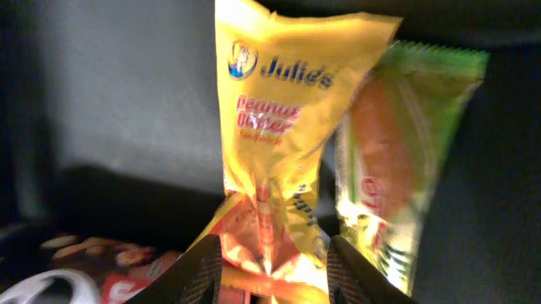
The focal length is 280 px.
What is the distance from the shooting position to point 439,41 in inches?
4.36

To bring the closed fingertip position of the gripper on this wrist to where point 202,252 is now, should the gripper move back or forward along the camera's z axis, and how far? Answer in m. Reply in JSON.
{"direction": "back", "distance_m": 0.018}

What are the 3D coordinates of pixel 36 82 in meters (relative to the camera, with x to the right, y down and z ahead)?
(-0.103, -0.030, 0.119)

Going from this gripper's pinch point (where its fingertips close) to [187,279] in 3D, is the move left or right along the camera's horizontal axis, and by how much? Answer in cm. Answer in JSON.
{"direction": "left", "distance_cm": 1.9}

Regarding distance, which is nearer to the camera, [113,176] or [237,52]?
[237,52]

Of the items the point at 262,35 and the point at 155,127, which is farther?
the point at 155,127

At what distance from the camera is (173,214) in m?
0.140

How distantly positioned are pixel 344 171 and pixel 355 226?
2.4 cm

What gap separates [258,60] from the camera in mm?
94

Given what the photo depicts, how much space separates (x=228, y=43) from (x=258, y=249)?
0.074 meters

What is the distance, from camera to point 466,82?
0.101 meters

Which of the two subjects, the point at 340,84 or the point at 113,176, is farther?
the point at 113,176

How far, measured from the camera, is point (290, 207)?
10.4 centimetres

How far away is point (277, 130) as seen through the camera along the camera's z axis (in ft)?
0.316

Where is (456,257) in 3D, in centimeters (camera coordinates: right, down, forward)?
(7.1, 4.1, 10.5)

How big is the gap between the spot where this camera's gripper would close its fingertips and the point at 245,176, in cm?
2.7

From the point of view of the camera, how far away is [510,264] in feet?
0.293

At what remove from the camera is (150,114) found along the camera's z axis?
0.410 feet

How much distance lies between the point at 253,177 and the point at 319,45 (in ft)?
0.171

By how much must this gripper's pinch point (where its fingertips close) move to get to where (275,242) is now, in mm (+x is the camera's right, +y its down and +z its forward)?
(2, -2, 1)

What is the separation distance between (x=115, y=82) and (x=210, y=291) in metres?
0.097

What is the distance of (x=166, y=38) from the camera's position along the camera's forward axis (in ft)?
0.380

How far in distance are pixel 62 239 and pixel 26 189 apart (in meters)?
0.031

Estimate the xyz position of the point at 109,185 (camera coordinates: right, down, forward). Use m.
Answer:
(-0.080, 0.016, 0.134)
